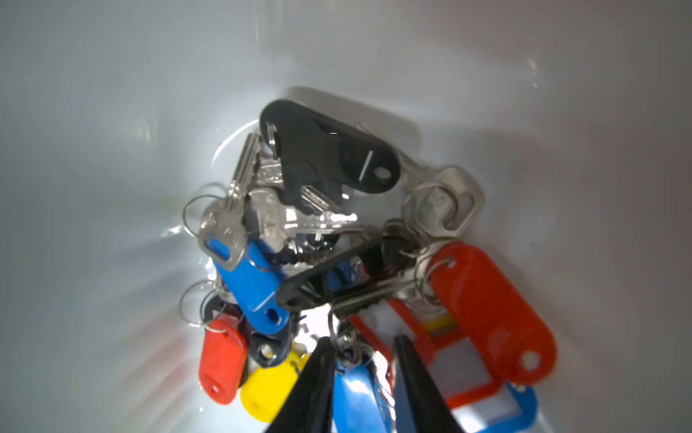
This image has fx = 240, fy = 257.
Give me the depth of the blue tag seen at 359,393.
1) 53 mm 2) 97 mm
2)
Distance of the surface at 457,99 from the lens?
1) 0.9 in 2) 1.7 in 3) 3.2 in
3)
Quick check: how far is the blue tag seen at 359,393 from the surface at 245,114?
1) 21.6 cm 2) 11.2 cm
2)
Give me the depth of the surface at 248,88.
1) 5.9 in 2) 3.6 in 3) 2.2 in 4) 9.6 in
2)
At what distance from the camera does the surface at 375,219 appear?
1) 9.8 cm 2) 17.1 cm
1)
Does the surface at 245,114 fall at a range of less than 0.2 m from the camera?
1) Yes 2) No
1)
